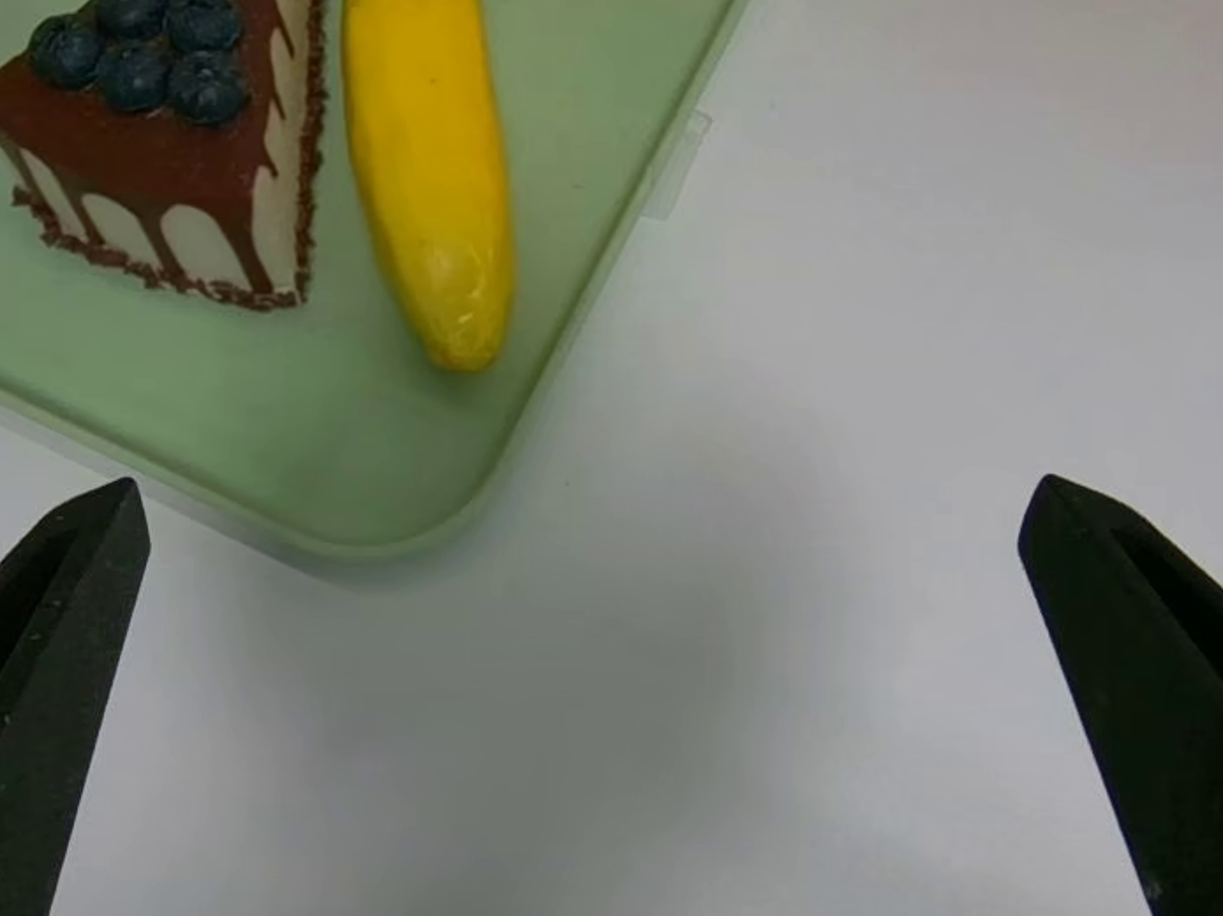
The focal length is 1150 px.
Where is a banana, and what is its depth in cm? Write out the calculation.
Pixel: (422, 96)
Opposite edges: (351, 153), (502, 138)
Size in the image = sqrt((502 - 351)**2 + (153 - 138)**2) = 152 px
Real size ~ 3.3 cm
Distance from the camera = focal length * real size / size in the image = 1150 * 3.3 / 152 = 25.0 cm
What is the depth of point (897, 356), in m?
0.261
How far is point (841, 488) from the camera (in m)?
0.255
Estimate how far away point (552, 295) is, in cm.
26.8
